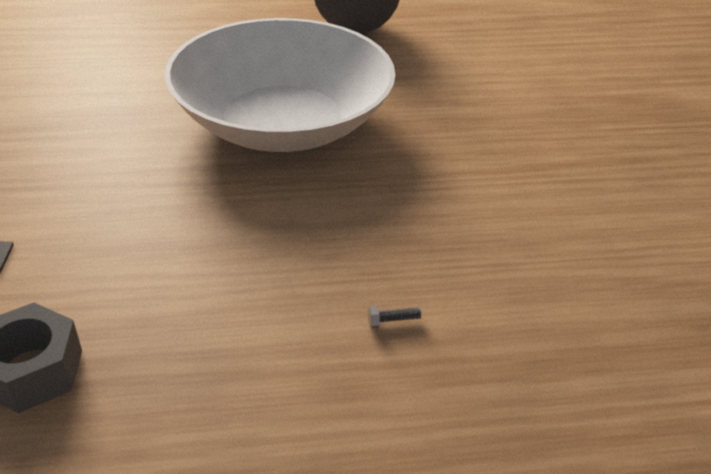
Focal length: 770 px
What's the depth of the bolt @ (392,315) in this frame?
Looks like 36.1cm.

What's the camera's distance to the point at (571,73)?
Maybe 55.6cm.

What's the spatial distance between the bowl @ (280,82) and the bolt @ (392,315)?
Roughly 22.3cm.

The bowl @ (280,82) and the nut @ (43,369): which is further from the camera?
Probably the bowl.

